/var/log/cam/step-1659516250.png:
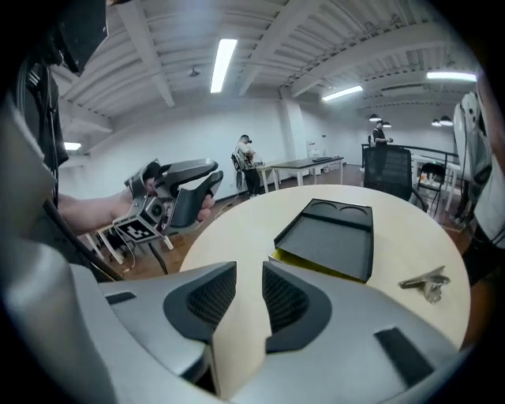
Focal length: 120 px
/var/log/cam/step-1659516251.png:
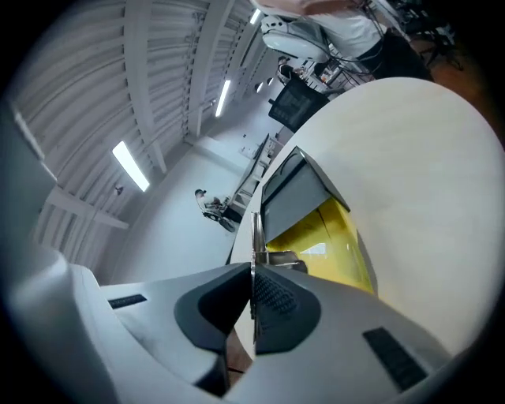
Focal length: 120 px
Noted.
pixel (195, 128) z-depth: 304 cm.
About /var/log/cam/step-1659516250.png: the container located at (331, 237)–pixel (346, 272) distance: 9 cm.
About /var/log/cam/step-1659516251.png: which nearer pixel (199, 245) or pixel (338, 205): Pixel (338, 205).
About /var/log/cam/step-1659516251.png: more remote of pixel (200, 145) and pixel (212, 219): Pixel (200, 145).
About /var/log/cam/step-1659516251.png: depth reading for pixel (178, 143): 308 cm.
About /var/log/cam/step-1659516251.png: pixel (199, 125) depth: 302 cm.
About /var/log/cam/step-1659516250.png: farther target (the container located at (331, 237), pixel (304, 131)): Pixel (304, 131).
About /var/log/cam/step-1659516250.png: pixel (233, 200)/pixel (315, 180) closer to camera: Pixel (315, 180).
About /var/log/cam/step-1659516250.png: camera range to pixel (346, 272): 15 cm.
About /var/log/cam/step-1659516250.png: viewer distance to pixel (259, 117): 284 cm.
